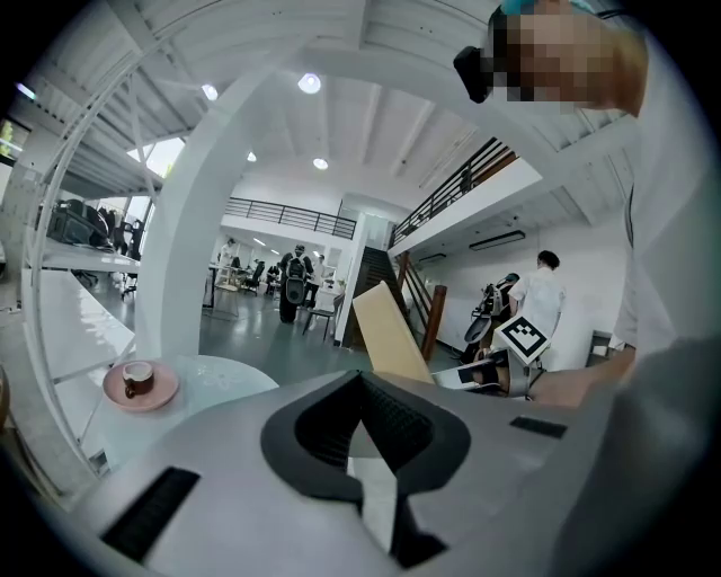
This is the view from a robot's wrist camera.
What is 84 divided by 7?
84 divided by 7 is 12.
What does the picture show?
A fisheye view from a gripper shows a bright, white indoor space with a staircase, a balcony, several people, and a cup on a pink plate on a table.
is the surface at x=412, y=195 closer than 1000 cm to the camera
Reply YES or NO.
YES
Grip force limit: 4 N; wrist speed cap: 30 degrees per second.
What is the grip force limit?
The grip force limit is 4 N.
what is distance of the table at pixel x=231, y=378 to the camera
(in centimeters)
about 52 cm
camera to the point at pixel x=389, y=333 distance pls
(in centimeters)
about 17 cm
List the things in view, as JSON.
["gripper", "cup", "pink plate", "table", "pillar", "staircase", "railing", "ceiling lights", "chair", "people", "black-and-white square marker"]
